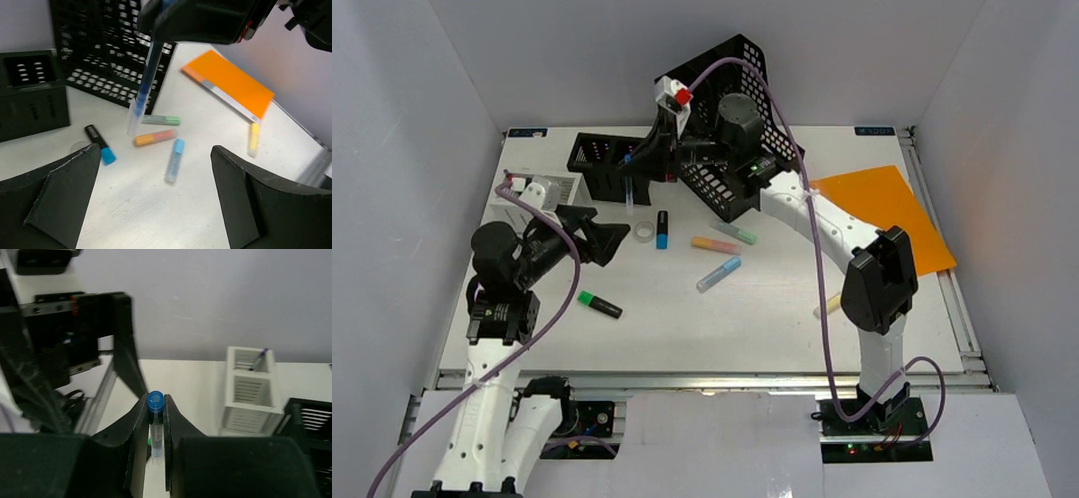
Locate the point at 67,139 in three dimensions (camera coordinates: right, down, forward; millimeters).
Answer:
(-210, 28, 450)

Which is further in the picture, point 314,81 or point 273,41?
point 273,41

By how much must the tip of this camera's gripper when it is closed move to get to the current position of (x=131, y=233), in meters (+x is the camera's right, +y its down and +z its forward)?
(-0.052, 0.184, 0.229)

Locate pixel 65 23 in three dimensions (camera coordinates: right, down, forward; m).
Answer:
(-0.192, -0.205, 0.401)

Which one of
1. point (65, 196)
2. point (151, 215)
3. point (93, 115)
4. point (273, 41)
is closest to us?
point (65, 196)

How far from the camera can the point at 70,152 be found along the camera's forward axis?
17.06 inches

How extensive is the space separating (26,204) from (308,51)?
85.8cm

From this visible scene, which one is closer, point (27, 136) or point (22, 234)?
point (22, 234)

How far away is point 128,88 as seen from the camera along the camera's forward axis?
566mm

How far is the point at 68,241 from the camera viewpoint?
0.102m

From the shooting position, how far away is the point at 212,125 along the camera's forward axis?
600 mm

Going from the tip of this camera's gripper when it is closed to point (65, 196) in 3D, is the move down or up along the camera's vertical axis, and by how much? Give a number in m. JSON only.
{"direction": "down", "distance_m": 0.017}

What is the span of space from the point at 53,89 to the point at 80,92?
0.173m

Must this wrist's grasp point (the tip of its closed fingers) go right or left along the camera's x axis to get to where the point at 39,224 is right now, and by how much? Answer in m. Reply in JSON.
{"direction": "left", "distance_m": 0.042}

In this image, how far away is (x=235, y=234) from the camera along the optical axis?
102mm

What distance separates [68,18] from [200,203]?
470 mm

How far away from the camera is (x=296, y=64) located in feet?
2.348

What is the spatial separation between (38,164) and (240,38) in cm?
41.7

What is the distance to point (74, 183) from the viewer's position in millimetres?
109

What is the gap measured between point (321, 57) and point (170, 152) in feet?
1.957

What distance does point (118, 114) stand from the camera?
1.732 ft

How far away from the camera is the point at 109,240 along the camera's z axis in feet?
1.189

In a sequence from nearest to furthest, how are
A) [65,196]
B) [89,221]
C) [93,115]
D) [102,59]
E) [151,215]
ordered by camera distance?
[65,196] → [89,221] → [151,215] → [102,59] → [93,115]

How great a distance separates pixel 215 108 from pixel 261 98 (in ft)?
0.750

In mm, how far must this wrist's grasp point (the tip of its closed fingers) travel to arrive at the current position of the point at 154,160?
337

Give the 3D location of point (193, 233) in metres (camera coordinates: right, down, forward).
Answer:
(0.064, 0.216, 0.410)

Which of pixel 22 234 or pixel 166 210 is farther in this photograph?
pixel 166 210
